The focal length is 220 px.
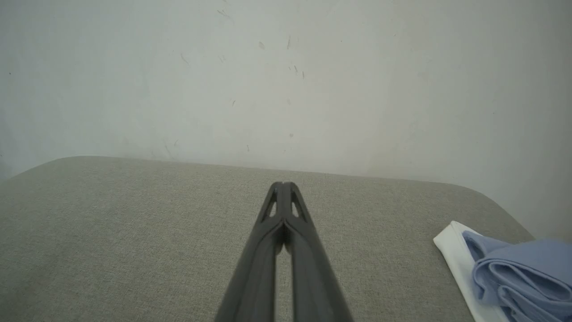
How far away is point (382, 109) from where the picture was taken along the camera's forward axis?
1.701 ft

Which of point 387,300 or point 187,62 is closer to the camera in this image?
point 387,300

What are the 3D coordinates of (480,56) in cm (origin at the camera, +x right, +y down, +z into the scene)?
(40.1, -21.3, 43.5)

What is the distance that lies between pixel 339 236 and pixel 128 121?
0.694 metres

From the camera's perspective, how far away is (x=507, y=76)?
442mm

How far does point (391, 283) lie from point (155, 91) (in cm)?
67.3

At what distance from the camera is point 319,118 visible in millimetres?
555

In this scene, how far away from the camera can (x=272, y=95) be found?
548 millimetres

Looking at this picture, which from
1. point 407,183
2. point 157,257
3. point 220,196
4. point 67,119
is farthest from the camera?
point 67,119

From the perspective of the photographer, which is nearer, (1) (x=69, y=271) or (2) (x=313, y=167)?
(1) (x=69, y=271)

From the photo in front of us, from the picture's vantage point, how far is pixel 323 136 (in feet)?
1.892

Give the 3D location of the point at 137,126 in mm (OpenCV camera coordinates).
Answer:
(-448, -101, 664)

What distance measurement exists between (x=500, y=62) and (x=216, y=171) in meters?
0.635

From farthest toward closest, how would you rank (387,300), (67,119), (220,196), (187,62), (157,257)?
(67,119)
(187,62)
(220,196)
(157,257)
(387,300)

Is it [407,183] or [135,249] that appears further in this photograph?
[407,183]

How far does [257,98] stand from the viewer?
1.829 feet

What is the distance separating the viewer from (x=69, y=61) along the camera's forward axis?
1.958 feet

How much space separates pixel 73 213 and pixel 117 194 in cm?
6.6

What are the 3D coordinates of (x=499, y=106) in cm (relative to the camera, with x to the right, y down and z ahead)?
(47.7, -11.9, 47.1)

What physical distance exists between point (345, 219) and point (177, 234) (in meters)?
0.242

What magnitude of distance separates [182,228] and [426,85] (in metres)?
0.553

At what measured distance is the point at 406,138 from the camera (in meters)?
0.541

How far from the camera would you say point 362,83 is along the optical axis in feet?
1.641
